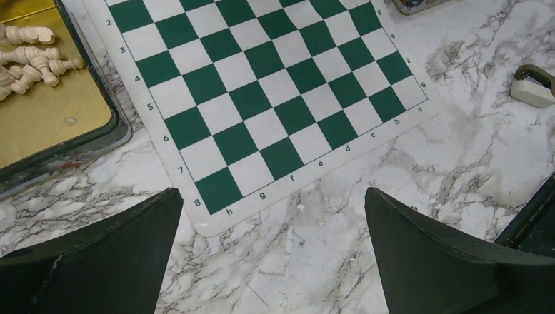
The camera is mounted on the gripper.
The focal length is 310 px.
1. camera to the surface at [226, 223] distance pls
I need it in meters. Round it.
Approximately 0.31 meters.
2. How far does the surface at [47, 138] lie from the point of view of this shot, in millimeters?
Depth: 303 millimeters.
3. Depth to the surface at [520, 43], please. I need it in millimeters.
Roughly 431 millimeters.
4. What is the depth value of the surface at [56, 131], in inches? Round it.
It's 12 inches away.
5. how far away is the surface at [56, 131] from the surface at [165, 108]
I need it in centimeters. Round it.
About 10 centimeters, straight-line.
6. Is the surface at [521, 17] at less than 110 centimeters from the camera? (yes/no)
Yes
